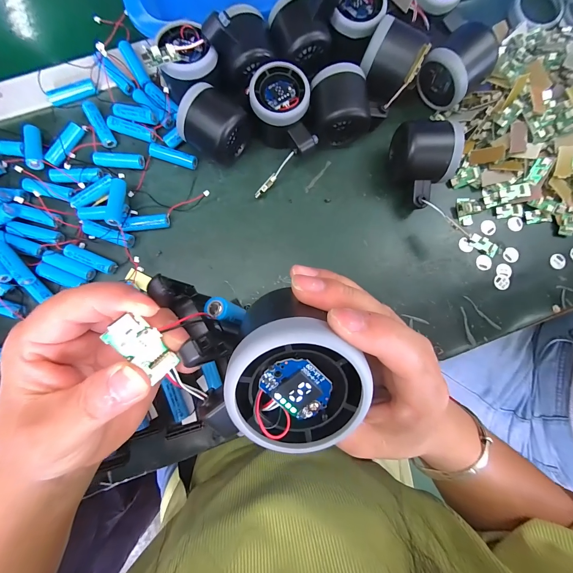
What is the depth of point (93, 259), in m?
0.286
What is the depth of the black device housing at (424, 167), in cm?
28.9
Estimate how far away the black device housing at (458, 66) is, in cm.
29.8
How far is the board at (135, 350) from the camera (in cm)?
11.2
